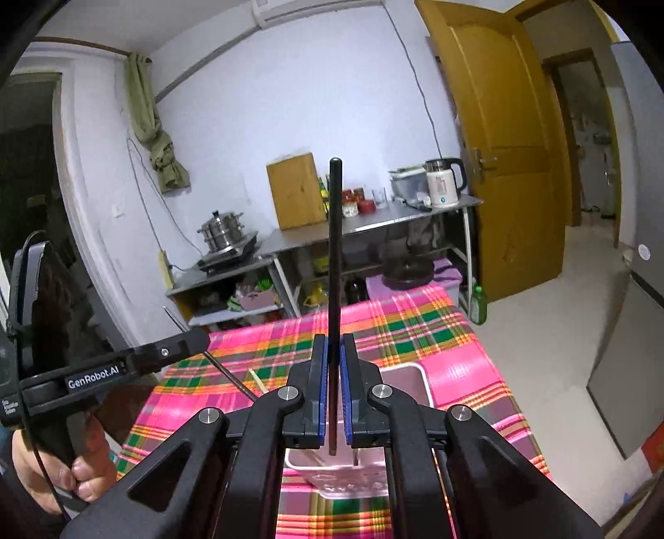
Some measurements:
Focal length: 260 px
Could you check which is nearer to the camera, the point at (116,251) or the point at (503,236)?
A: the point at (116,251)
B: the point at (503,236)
A: the point at (116,251)
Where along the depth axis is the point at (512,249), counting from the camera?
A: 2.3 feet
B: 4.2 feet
B: 4.2 feet
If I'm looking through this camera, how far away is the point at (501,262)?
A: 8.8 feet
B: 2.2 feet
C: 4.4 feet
C: 4.4 feet
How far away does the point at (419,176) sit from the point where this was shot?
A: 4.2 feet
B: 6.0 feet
A: 4.2 feet
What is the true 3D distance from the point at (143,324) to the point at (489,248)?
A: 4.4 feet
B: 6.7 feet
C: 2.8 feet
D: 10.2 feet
B: 6.7 feet
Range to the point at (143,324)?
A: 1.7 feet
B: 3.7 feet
B: 3.7 feet
